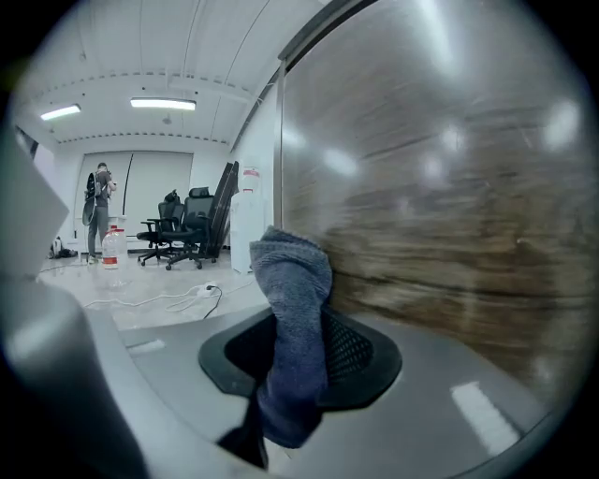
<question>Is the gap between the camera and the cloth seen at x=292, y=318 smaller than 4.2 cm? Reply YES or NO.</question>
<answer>NO.</answer>
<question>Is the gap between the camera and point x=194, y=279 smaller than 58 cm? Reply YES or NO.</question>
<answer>NO.</answer>
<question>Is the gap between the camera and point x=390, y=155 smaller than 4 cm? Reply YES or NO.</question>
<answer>NO.</answer>
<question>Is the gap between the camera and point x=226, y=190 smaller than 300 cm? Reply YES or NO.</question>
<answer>YES.</answer>
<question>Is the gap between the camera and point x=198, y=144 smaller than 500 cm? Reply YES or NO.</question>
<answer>YES.</answer>
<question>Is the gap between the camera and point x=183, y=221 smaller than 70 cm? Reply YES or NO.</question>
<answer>NO.</answer>
